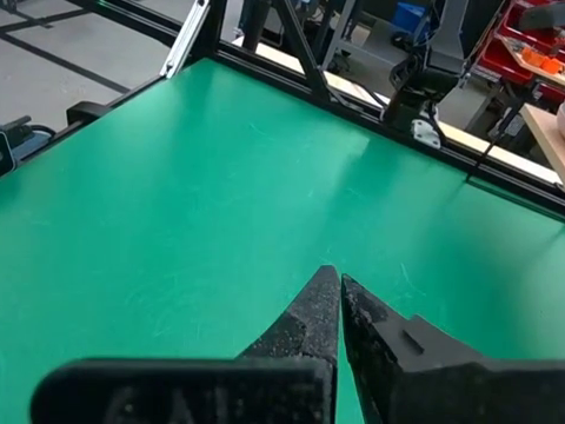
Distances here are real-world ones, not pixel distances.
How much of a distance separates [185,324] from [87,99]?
83.31 inches

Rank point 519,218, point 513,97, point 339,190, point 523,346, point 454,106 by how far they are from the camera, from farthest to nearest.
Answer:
point 454,106
point 513,97
point 519,218
point 339,190
point 523,346

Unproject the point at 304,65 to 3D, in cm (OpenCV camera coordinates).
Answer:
(3.7, -24.2, 63.5)

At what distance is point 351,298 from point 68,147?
1.336 feet

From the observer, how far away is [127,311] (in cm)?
29.3

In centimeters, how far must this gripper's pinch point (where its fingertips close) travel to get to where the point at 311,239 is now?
30.1

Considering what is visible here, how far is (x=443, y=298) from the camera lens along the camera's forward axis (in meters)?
0.40

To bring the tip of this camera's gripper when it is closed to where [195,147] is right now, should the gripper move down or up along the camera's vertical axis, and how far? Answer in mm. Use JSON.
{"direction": "up", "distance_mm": 98}

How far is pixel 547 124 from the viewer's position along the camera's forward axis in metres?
0.49

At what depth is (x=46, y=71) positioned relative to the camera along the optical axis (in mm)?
2163

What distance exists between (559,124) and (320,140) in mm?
305

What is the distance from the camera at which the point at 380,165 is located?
0.57 m

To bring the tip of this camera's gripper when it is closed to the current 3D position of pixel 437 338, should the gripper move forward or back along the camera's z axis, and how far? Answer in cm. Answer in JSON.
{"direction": "back", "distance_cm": 4.4}

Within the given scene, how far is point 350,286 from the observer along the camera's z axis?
9.1 cm

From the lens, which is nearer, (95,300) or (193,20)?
(95,300)

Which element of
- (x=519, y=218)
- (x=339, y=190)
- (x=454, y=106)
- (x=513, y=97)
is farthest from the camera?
(x=454, y=106)

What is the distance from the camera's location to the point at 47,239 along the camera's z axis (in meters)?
0.32

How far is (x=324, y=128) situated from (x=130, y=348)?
43.4cm

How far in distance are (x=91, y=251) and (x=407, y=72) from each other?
1.682 feet

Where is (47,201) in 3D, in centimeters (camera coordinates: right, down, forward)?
(-20.9, -0.9, 34.7)

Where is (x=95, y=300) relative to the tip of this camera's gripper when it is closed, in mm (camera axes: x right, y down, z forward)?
(-155, 47, 184)

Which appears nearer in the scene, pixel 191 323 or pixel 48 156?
pixel 191 323

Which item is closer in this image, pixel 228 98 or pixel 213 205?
pixel 213 205

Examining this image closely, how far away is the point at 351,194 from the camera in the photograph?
0.49m

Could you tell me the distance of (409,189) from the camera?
54.2 cm

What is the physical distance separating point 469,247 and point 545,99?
105.66 inches

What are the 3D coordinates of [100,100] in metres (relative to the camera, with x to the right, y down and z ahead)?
(-0.971, -0.594, 2.082)
